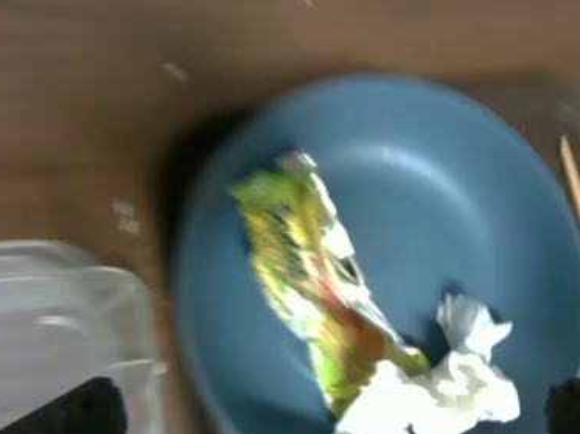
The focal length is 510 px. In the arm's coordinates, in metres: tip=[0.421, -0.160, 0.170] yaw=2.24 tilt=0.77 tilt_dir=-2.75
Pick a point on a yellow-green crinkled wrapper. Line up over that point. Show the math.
Yellow-green crinkled wrapper: at (300, 266)
Where the gripper would land: (249, 386)
Gap right in the image ~ 0.020 m
Gap up in the image ~ 0.056 m
Image right, in the arm's axes = (cos(yaw), sin(yaw)) = (cos(2.24), sin(2.24)) = (-0.620, 0.784)
Image up, in the arm's axes = (-sin(yaw), cos(yaw)) = (-0.784, -0.620)
Move = gap right * image right + gap up * image up = 0.020 * (-0.620, 0.784) + 0.056 * (-0.784, -0.620) = (-0.056, -0.019) m
Target = tip + move = (0.421, -0.160) + (-0.056, -0.019) = (0.365, -0.179) m
Length of the move = sqrt((-0.056)**2 + (-0.019)**2) = 0.059 m
Lined up before the move (within 0.02 m)? 0.059 >= 0.02, so no
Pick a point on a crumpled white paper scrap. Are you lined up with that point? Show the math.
Crumpled white paper scrap: at (447, 383)
Where the gripper would land: (249, 386)
Gap right in the image ~ 0.092 m
Gap up in the image ~ 0.002 m
Image right, in the arm's axes = (cos(yaw), sin(yaw)) = (cos(2.24), sin(2.24)) = (-0.620, 0.784)
Image up, in the arm's axes = (-sin(yaw), cos(yaw)) = (-0.784, -0.620)
Move = gap right * image right + gap up * image up = 0.092 * (-0.620, 0.784) + 0.002 * (-0.784, -0.620) = (-0.059, 0.071) m
Target = tip + move = (0.421, -0.160) + (-0.059, 0.071) = (0.362, -0.089) m
Length of the move = sqrt((-0.059)**2 + 0.071**2) = 0.092 m
Lined up (within 0.02 m)? 0.092 >= 0.02, so no
